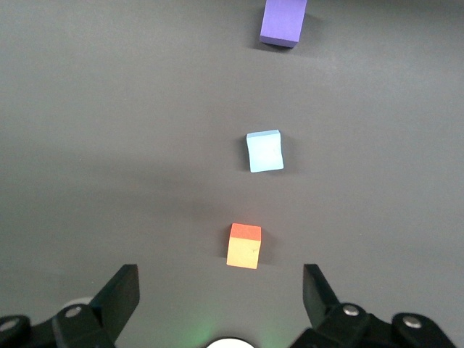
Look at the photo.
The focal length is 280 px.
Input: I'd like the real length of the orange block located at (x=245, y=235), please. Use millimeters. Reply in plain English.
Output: It measures roughly 84 millimeters.
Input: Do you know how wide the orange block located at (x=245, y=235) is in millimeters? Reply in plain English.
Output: I'd put it at 58 millimeters.
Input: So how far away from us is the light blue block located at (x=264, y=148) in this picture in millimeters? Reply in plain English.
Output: 484 millimeters.
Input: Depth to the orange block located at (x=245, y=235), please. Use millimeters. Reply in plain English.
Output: 543 millimeters, roughly.
